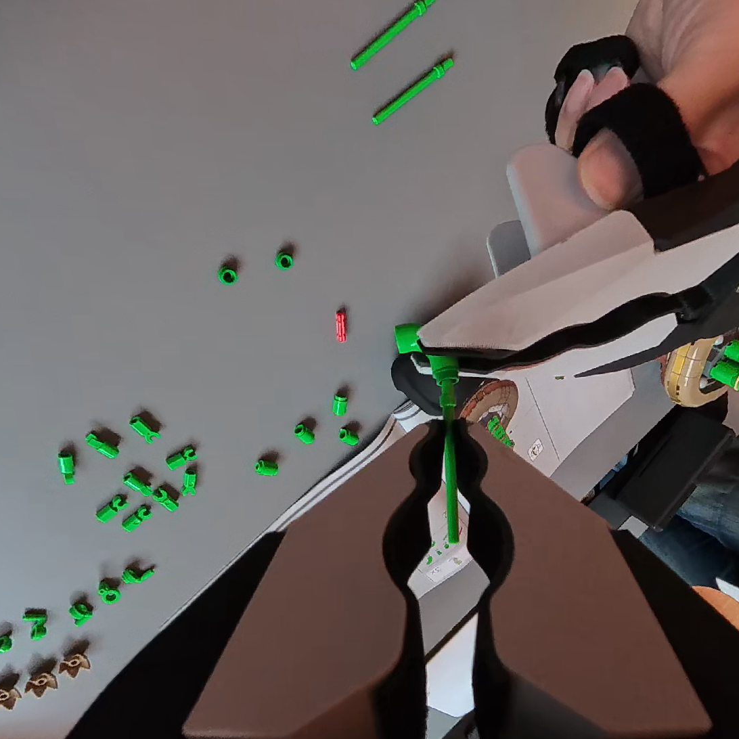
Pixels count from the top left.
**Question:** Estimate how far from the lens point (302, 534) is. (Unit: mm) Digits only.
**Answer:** 94

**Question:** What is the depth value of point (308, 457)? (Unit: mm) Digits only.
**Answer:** 336

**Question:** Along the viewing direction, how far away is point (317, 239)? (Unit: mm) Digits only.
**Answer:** 292

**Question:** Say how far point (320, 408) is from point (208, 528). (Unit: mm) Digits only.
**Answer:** 95

